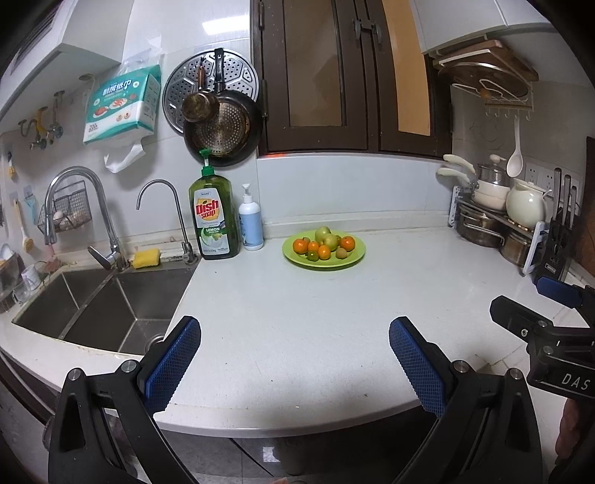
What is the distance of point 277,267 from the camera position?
55.4 centimetres

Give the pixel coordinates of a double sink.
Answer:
[100, 309]

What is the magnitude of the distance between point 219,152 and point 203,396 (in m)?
0.57

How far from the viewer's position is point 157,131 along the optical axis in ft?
1.74

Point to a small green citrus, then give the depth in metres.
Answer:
(311, 255), 0.554 metres

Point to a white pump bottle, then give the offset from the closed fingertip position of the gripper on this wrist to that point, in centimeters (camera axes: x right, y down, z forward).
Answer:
(251, 223), offset (-11.6, -11.4, 47.4)

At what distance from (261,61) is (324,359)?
31.64 inches

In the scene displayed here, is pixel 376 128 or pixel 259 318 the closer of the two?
pixel 259 318

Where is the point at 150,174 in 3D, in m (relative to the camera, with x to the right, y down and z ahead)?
(-0.452, -0.245, 0.587)

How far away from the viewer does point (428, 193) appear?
2.345 ft

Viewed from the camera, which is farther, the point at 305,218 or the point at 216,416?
the point at 305,218

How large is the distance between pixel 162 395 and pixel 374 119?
83.6cm

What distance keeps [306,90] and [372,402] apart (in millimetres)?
810

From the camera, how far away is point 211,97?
0.45 meters

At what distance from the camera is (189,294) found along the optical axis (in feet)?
1.51

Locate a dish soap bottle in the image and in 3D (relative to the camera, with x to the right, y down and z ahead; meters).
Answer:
(215, 216), at (-0.200, -0.092, 0.548)

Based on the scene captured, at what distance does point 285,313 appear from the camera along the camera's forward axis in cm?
40.5

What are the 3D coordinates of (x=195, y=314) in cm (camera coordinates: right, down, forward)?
(-19.1, 12.0, 40.1)

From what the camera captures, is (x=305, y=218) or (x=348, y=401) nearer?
(x=348, y=401)

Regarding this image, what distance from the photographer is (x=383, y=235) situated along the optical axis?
0.70 meters

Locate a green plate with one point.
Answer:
(347, 260)

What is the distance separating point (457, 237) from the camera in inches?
26.20
